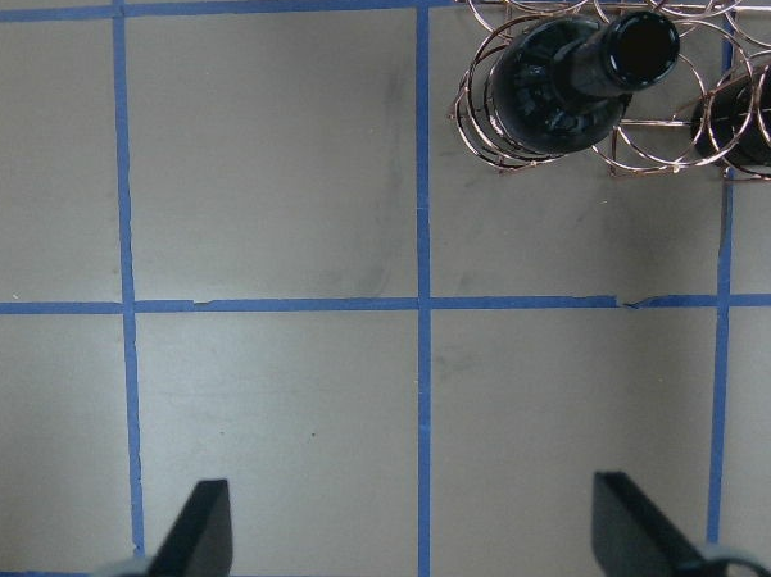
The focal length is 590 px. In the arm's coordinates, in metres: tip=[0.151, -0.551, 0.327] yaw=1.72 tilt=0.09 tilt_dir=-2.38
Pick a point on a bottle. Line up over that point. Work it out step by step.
Bottle: at (563, 80)
Spot straight below the gripper: (399, 331)
Gap right in the image ≈ 0.076 m
Gap up in the image ≈ 0.142 m
Image right, in the arm's axes = (cos(yaw), sin(yaw)) = (cos(1.72), sin(1.72)) = (-0.149, 0.989)
Image up, in the arm's axes = (-sin(yaw), cos(yaw)) = (-0.989, -0.149)
Move = gap right * image right + gap up * image up = 0.076 * (-0.149, 0.989) + 0.142 * (-0.989, -0.149) = (-0.152, 0.054) m
Goal = tip + move = (0.151, -0.551) + (-0.152, 0.054) = (-0.001, -0.497) m
Length of the move = sqrt((-0.152)^2 + 0.054^2) = 0.161 m
Already lined up (within 0.02 m)? 0.161 >= 0.02, so no
